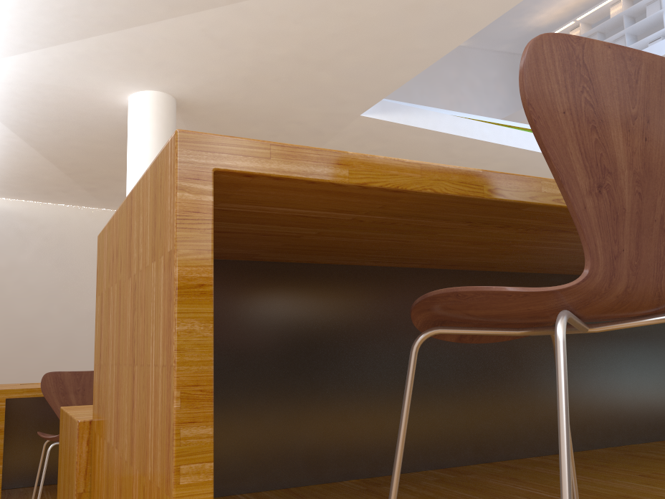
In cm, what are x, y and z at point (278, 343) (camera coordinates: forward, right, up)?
(159, -14, -23)

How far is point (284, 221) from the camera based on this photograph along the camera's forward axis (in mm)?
1141

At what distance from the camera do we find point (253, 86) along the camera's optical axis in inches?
225

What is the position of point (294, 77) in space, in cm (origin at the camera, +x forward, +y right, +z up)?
(562, -34, 152)

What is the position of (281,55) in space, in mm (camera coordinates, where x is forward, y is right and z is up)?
(5243, -417, 1596)

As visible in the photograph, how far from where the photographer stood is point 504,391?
189 centimetres

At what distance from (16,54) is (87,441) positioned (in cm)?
447

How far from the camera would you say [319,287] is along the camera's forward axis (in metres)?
1.67

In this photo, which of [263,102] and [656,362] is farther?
[263,102]

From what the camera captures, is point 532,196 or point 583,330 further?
point 532,196

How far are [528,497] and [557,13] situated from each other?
1282cm

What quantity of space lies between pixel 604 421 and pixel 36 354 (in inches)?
335

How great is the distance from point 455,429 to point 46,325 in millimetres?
8444

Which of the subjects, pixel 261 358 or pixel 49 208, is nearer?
pixel 261 358

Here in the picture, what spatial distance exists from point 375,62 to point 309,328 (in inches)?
168

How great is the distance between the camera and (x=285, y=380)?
62.3 inches

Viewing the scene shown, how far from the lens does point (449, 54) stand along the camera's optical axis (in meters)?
13.3

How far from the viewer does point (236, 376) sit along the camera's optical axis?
1.53 meters

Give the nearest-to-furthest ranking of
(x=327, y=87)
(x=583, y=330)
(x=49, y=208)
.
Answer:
1. (x=583, y=330)
2. (x=327, y=87)
3. (x=49, y=208)

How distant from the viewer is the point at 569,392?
2010mm

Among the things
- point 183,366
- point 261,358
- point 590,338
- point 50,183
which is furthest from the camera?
point 50,183

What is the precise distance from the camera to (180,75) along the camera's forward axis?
5.43 m

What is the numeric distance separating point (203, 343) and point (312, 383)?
0.88 m
